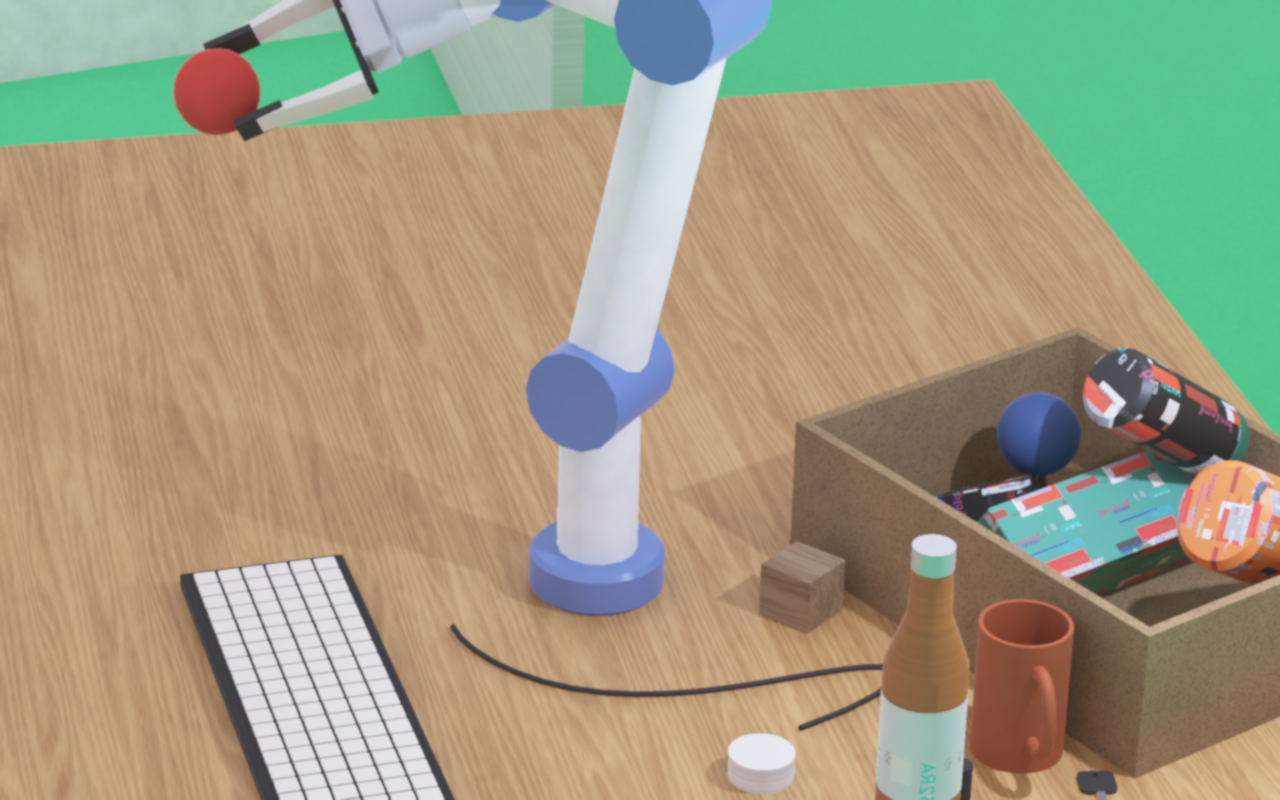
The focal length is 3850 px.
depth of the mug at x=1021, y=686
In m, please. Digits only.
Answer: 2.77
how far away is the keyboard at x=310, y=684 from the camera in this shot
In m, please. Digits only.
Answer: 2.85
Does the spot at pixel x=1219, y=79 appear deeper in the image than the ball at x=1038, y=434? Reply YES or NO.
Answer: YES
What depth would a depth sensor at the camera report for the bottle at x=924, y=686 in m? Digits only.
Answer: 2.64
